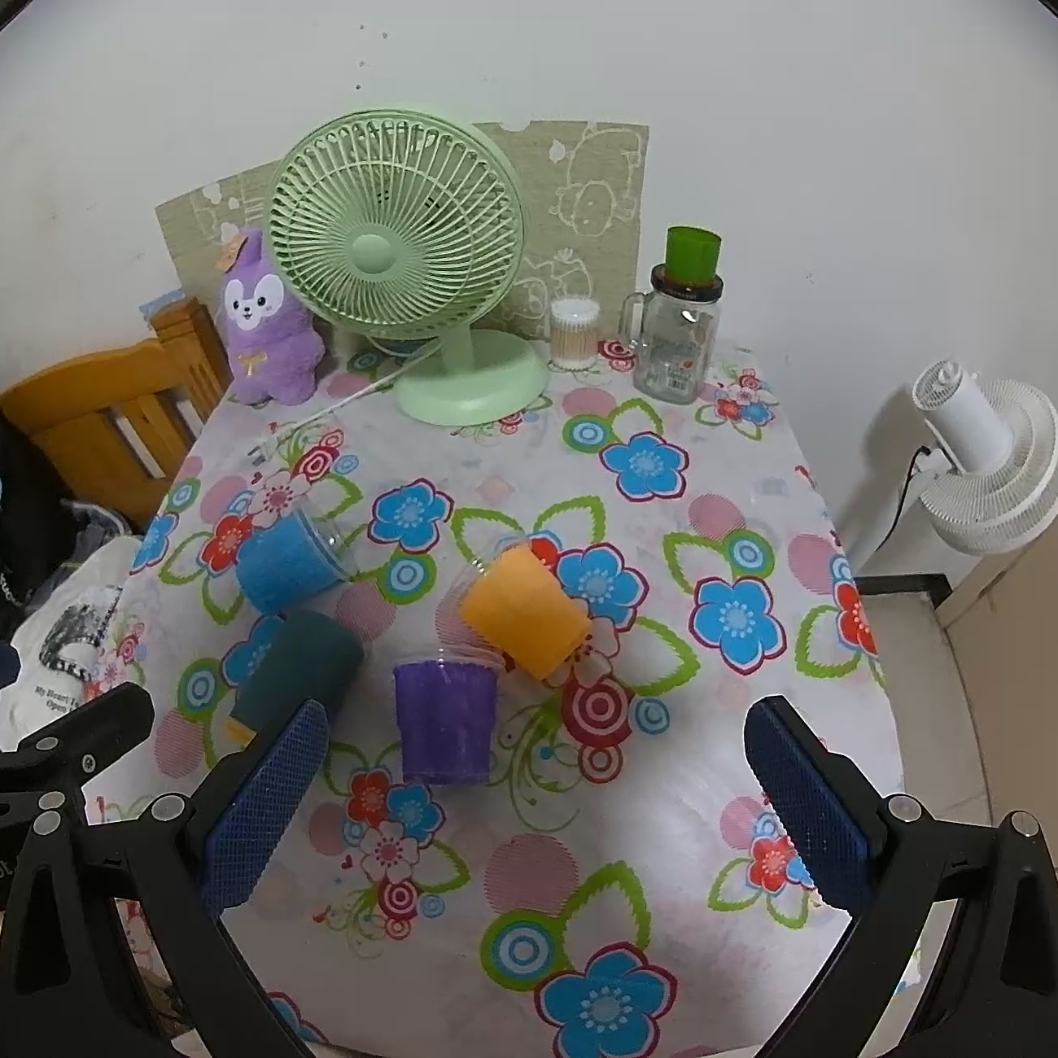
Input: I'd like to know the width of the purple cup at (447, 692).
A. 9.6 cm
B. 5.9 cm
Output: B
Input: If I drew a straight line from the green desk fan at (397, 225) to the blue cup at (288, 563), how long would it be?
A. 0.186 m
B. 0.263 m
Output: B
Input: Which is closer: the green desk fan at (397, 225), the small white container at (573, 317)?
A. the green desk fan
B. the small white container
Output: A
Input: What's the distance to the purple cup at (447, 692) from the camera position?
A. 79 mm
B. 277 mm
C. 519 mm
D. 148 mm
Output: B
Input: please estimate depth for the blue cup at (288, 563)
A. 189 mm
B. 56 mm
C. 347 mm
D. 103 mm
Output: C
